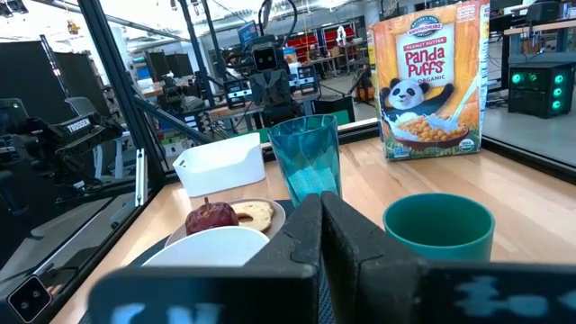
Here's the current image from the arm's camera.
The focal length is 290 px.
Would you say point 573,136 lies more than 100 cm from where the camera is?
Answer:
yes
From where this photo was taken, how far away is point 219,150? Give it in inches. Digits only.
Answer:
28.6
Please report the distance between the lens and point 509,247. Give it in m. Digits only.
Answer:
0.315
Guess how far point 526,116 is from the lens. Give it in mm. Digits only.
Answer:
3076
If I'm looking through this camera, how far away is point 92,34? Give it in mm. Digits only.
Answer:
656
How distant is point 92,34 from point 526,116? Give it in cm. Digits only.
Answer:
385.2
